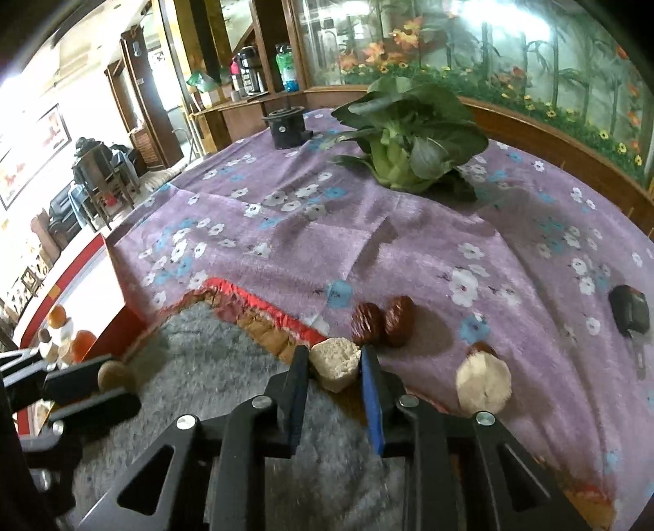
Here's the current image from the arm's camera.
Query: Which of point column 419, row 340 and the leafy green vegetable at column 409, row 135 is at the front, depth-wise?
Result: Point column 419, row 340
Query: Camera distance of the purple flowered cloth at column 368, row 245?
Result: 18.4 centimeters
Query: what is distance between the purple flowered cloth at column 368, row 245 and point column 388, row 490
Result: 15.9 centimeters
